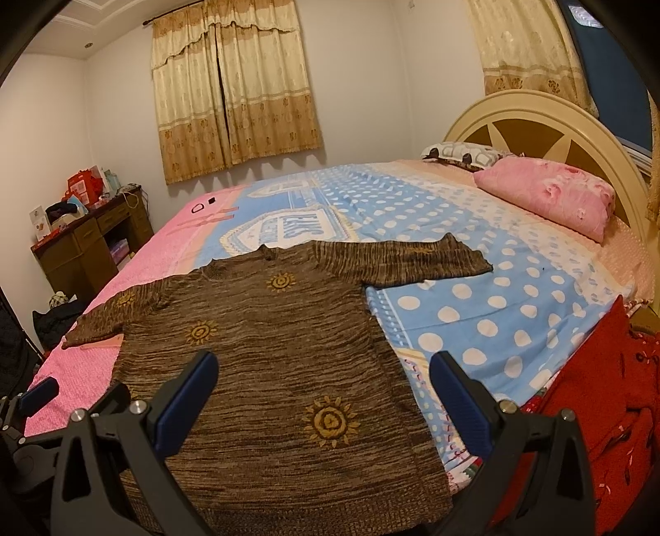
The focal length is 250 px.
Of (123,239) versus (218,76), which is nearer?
(218,76)

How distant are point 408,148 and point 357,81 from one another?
2.689 ft

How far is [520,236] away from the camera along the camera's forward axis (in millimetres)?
433

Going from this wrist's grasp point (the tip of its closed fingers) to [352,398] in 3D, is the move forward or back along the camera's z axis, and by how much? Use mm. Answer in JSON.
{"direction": "forward", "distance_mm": 100}

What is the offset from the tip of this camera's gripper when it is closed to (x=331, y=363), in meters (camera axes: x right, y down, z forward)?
(0.008, 0.053, 0.135)

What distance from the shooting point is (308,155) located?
2.06 m

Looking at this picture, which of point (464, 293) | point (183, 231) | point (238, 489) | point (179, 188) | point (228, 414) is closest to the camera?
point (238, 489)

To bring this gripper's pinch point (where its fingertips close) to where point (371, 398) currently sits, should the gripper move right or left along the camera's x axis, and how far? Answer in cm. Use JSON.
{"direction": "right", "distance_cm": 4.7}

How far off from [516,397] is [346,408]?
0.19 metres

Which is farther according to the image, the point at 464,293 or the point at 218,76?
the point at 218,76

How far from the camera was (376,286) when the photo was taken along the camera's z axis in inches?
14.22

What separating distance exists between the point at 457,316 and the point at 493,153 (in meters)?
1.14

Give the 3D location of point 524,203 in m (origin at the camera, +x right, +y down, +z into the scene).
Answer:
(0.624, -0.243, 0.569)

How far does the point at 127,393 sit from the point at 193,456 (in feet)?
0.41

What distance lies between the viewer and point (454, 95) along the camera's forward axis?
1260 millimetres

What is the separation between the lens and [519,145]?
90.9 centimetres

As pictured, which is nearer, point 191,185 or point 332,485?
point 332,485

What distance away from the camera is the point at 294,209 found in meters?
0.74

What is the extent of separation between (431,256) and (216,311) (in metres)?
0.35

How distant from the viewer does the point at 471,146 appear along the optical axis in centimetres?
101.9

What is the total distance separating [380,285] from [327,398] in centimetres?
18.6

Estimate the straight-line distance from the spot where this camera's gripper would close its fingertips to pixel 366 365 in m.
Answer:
0.14

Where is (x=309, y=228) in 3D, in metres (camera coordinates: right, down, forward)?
(-0.030, -0.126, 0.594)

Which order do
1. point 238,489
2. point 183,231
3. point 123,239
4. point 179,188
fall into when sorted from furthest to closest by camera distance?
point 179,188, point 123,239, point 183,231, point 238,489

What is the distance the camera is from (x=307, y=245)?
48.0cm

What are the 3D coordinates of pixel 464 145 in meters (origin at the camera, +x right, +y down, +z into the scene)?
(0.766, -0.736, 1.062)

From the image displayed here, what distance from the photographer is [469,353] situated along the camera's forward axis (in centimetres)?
24.9
